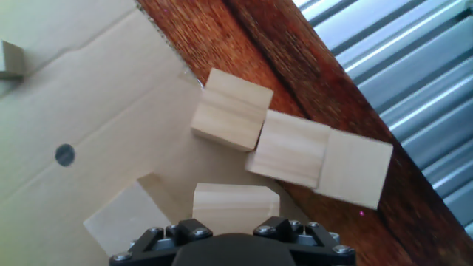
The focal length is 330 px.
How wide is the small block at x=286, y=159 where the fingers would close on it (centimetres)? About 5.9cm
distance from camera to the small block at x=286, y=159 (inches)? About 11.7in
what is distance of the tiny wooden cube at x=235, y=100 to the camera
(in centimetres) About 29.7cm
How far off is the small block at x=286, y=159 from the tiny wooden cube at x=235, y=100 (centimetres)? About 6.9cm
